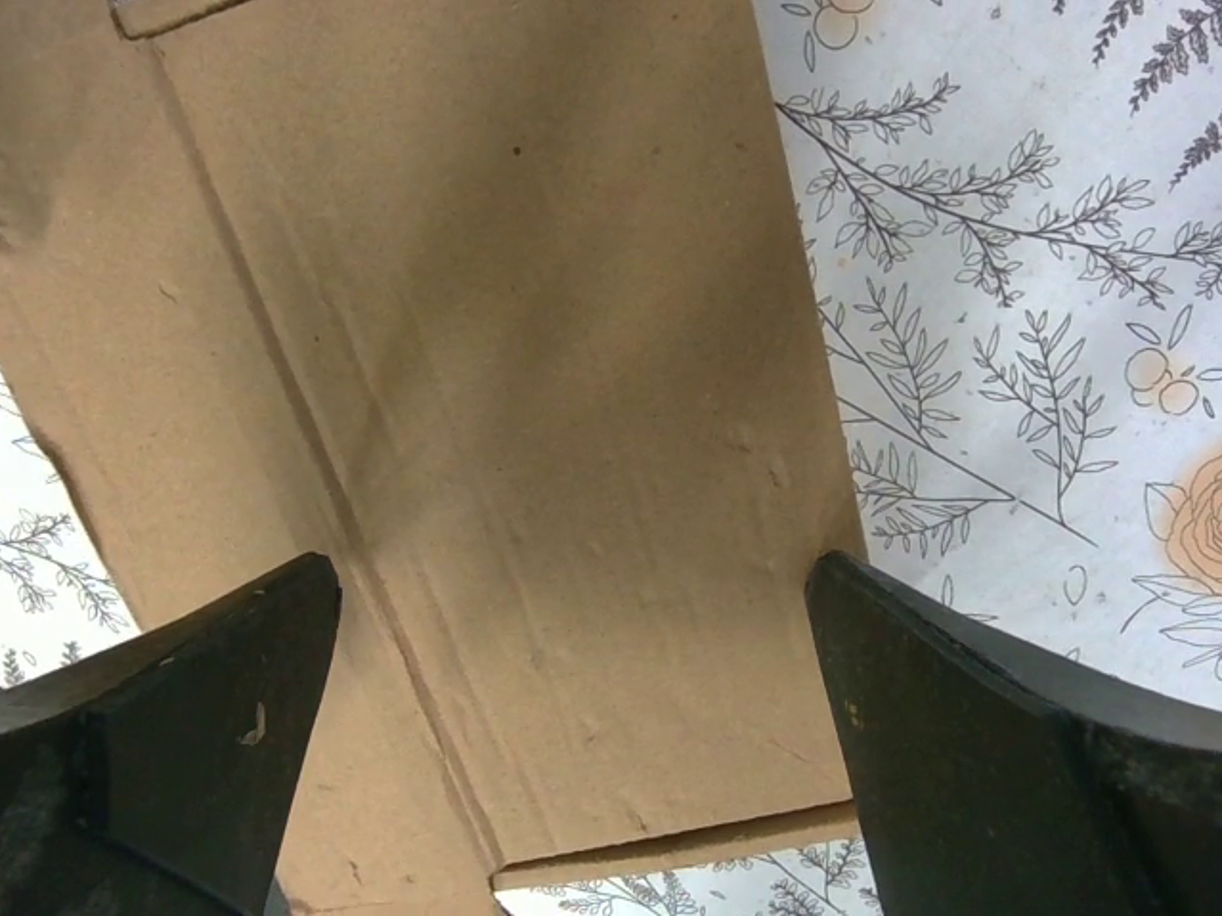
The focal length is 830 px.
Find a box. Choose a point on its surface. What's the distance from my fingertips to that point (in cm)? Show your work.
Where the fingertips would meet: at (571, 568), depth ≈ 14.9 cm
Box: at (391, 289), depth ≈ 13.7 cm
Ahead = object depth − fingertip depth = 13.7 − 14.9 = -1.2 cm
Right of the fingertips ≈ -3.0 cm
Down from the fingertips ≈ -4.8 cm
Distance = √(ahead² + right² + down²) = √((-1.2)² + (-3.0)² + (-4.8)²) = 5.8 cm
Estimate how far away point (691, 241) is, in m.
0.13
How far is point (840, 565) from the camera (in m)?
0.13
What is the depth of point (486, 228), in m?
0.13
